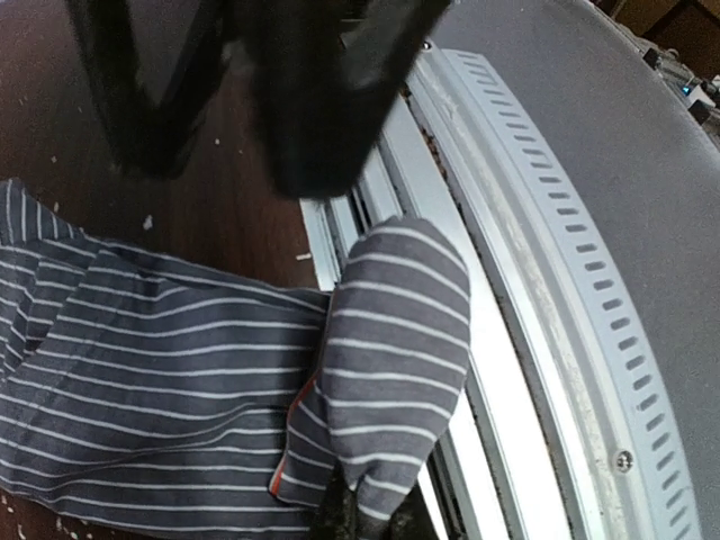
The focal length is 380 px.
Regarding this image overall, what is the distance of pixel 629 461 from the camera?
0.13 metres

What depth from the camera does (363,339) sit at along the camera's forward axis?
0.256 feet

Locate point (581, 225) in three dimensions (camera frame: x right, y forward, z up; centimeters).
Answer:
(11.8, 18.8, 3.1)

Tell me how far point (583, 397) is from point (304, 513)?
0.12 m

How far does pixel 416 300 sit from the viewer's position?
0.264 ft

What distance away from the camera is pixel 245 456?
0.336 ft

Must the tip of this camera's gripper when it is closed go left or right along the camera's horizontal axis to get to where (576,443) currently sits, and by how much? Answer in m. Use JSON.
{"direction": "right", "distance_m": 0.086}

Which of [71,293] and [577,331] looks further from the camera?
[577,331]

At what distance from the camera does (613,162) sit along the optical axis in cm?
23.0

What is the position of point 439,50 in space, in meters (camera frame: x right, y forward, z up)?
(0.051, 0.241, 0.170)

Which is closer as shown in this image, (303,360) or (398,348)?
(398,348)

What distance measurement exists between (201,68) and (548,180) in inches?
7.53

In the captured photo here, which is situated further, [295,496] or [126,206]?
[126,206]

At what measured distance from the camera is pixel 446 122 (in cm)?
20.3

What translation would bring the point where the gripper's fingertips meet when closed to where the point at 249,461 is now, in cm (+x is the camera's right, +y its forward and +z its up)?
(-3.8, 0.9, -0.3)

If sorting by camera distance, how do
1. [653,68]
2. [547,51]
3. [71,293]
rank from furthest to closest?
1. [653,68]
2. [547,51]
3. [71,293]

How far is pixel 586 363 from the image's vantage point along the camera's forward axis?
15.0 centimetres

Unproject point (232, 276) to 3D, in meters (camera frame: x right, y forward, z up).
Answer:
(-0.048, 0.125, 0.002)

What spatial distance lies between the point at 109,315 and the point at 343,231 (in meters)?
0.10

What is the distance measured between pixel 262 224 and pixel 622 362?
0.18 m

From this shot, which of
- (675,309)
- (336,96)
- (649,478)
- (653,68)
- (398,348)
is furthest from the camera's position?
(653,68)

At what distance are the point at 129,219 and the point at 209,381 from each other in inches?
3.35

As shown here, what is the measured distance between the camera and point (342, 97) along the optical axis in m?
0.04

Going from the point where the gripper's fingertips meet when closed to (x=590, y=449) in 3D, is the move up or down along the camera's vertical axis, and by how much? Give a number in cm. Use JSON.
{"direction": "down", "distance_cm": 2.0}

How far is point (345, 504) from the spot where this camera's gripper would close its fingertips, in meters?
0.03

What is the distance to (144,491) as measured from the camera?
0.299 ft

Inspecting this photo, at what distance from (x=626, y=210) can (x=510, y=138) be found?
0.09m
